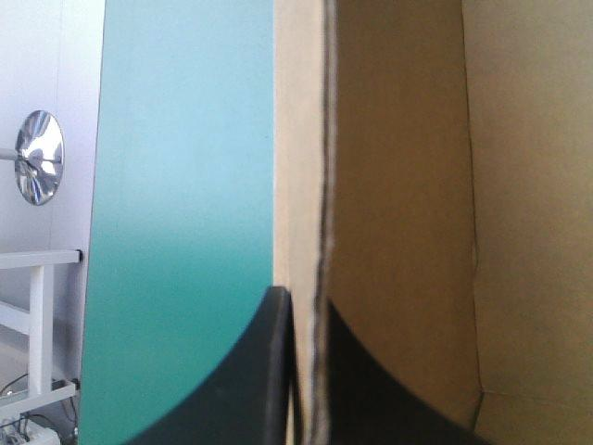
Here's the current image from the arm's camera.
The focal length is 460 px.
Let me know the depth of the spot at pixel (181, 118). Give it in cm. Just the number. 41.2
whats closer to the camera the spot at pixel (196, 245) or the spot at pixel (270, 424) spot at pixel (270, 424)
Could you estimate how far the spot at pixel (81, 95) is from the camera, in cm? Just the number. 159.1
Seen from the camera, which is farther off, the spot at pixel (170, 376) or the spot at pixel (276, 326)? spot at pixel (170, 376)
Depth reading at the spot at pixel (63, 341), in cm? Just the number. 164.0
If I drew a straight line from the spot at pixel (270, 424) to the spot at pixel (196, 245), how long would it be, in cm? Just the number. 34.7
